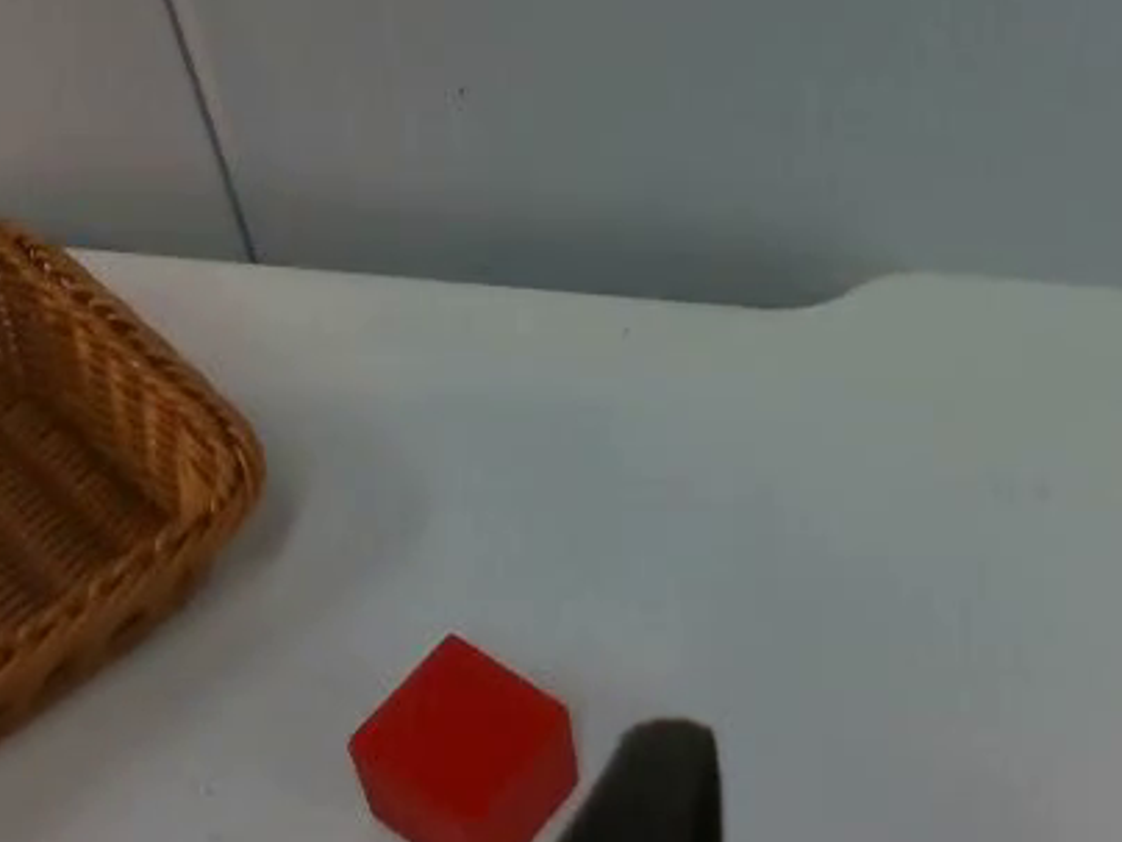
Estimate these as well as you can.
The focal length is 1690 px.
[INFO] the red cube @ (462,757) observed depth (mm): 514
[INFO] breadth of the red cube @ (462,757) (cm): 6.4
